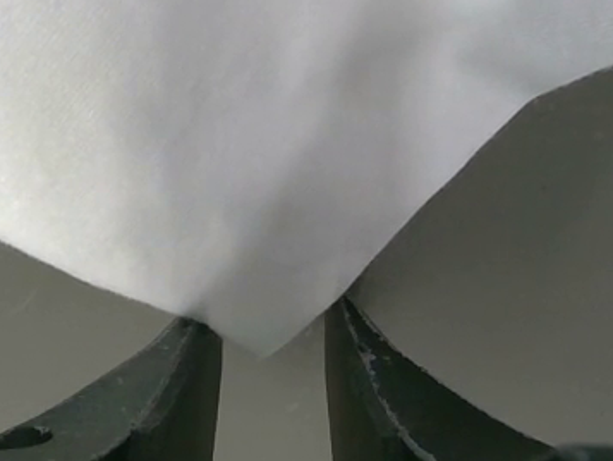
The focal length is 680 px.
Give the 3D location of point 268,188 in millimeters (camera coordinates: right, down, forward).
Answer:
(-6, -7, 110)

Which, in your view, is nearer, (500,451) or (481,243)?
(500,451)

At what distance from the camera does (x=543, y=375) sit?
164 mm

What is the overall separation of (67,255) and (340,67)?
5.7cm

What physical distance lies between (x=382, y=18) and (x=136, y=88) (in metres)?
0.04

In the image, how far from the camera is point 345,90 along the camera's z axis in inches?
4.10

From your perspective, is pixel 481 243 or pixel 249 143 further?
pixel 481 243

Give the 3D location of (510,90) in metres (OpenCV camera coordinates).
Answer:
(0.032, -0.022, 0.107)

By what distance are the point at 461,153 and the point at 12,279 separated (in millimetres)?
104

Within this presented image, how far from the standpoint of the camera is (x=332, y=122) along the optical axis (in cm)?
10.6

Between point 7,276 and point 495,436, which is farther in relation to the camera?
point 7,276

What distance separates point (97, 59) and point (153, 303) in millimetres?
45

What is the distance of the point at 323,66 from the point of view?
0.10m

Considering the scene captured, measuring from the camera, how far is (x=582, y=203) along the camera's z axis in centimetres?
13.7

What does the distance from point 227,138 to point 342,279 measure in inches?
1.39

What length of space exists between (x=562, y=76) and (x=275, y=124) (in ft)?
0.15

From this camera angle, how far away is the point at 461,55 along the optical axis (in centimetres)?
10.3

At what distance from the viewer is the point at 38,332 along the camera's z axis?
162 mm

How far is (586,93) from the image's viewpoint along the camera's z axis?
0.12m

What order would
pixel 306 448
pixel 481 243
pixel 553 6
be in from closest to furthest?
pixel 553 6
pixel 481 243
pixel 306 448

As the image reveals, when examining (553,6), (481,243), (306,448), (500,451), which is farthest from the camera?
(306,448)

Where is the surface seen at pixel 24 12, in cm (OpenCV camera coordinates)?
(-4.2, -3.3, 9.9)

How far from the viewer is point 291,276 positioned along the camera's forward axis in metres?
0.12
